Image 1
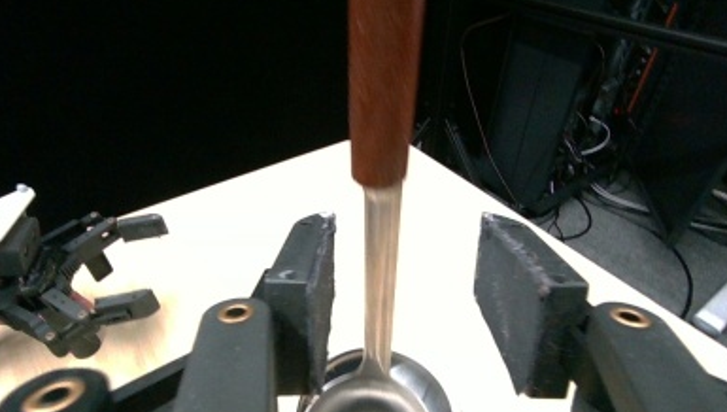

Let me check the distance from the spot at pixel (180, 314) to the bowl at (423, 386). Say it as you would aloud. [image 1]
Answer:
Two hundred fifty-seven millimetres.
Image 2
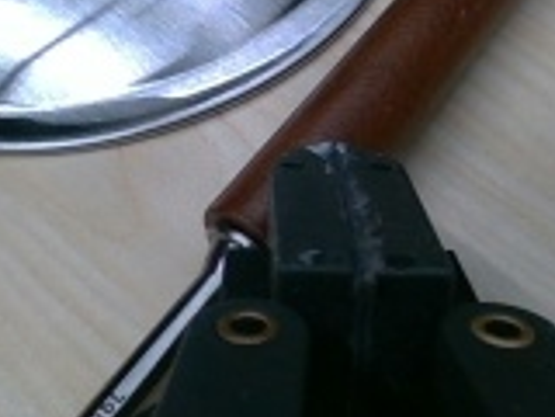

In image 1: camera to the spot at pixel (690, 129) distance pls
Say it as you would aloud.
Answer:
One thousand three hundred forty millimetres.
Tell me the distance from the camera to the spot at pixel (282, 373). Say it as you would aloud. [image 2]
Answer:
Sixty-six millimetres.
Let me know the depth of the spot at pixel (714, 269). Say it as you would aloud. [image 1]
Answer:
One thousand three hundred eighty-five millimetres.
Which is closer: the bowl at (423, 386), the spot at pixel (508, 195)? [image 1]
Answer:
The bowl at (423, 386).
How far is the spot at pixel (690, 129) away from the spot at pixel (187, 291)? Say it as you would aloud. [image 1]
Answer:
One thousand five hundred eighty-nine millimetres.
